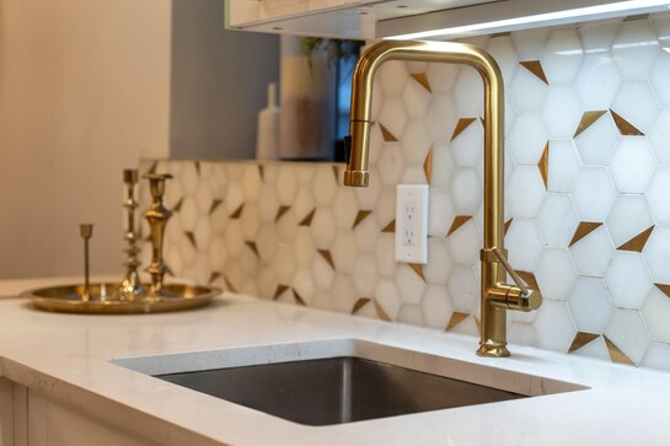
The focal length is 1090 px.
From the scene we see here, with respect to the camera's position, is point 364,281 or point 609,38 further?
point 364,281

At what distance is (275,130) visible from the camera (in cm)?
229

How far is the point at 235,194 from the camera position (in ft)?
7.06

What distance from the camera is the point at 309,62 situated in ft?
7.08

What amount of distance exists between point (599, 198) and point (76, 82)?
1.68 metres

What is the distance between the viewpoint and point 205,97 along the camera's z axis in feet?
7.78

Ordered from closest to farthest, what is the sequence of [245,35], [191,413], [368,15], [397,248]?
[191,413] → [368,15] → [397,248] → [245,35]

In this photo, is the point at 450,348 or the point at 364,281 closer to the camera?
the point at 450,348

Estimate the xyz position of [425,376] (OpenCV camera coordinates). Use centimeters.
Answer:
(13, 21, 151)

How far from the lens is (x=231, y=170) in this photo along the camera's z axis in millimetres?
2162

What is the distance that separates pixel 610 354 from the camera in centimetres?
142

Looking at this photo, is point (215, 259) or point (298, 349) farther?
point (215, 259)

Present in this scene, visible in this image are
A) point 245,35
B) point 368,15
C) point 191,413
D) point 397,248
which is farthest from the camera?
point 245,35

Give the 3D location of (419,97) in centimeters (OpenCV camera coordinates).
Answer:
(13, -20, 171)

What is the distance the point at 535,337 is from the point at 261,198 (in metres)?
0.73

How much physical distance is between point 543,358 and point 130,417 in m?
0.59

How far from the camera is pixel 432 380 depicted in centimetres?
150

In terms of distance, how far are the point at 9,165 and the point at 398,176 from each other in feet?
6.00

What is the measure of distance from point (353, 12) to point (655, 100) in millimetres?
391

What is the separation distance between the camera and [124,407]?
1143 mm

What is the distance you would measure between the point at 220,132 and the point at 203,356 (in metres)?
1.00

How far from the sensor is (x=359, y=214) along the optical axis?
1.83 m

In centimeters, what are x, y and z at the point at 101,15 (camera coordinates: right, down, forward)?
(-56, -50, 259)
